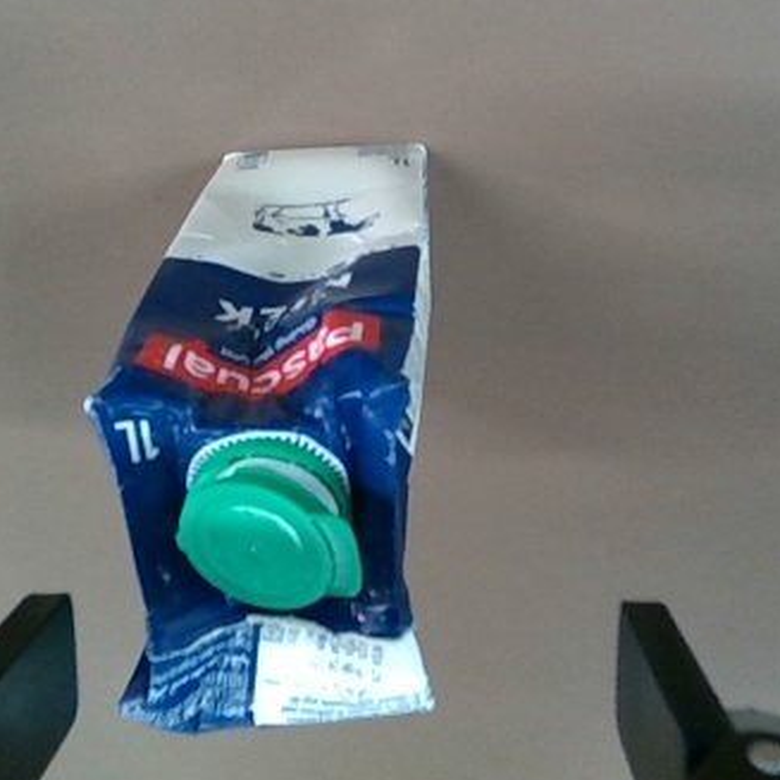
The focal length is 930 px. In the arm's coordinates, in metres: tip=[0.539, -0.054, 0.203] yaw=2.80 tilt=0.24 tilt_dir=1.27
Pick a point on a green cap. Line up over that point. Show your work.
Green cap: at (270, 525)
Spot straight below the gripper: (357, 586)
Offset right in the image ~ -0.015 m
Offset up in the image ~ 0.017 m
Image right, in the arm's axes = (cos(yaw), sin(yaw)) = (cos(2.80), sin(2.80)) = (-0.942, 0.335)
Image up, in the arm's axes = (-sin(yaw), cos(yaw)) = (-0.335, -0.942)
Move = offset right * image right + offset up * image up = -0.015 * (-0.942, 0.335) + 0.017 * (-0.335, -0.942) = (0.008, -0.021) m
New position = tip + move = (0.539, -0.054) + (0.008, -0.021) = (0.547, -0.075) m
Distance to move = sqrt(0.008**2 + (-0.021)**2) = 0.022 m
Lined up to begin with (within 0.02 m)? 0.022 >= 0.02, so no
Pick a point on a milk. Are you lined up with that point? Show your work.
Milk: at (280, 475)
Spot straight below the gripper: (357, 586)
Offset right in the image ~ -0.012 m
Offset up in the image ~ 0.025 m
Image right, in the arm's axes = (cos(yaw), sin(yaw)) = (cos(2.80), sin(2.80)) = (-0.942, 0.335)
Image up, in the arm's axes = (-sin(yaw), cos(yaw)) = (-0.335, -0.942)
Move = offset right * image right + offset up * image up = -0.012 * (-0.942, 0.335) + 0.025 * (-0.335, -0.942) = (0.003, -0.028) m
New position = tip + move = (0.539, -0.054) + (0.003, -0.028) = (0.542, -0.082) m
Distance to move = sqrt(0.003**2 + (-0.028)**2) = 0.028 m
Lined up (within 0.02 m)? 0.028 >= 0.02, so no
